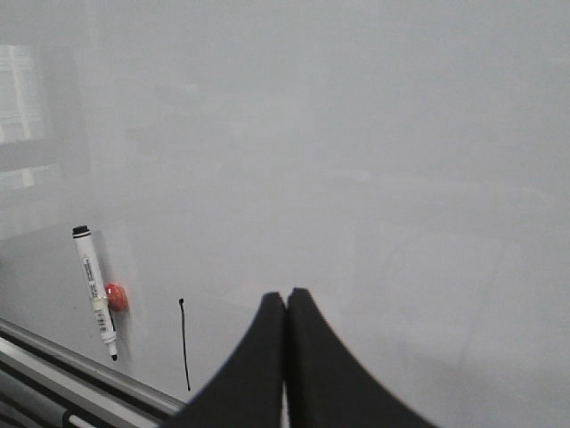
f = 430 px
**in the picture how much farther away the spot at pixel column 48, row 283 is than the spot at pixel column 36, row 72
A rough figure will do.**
Depth difference is 0.08 m.

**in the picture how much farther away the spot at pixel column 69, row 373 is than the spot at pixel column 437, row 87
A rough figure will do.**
Depth difference is 0.32 m.

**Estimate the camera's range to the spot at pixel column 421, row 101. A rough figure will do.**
0.24 m, roughly.

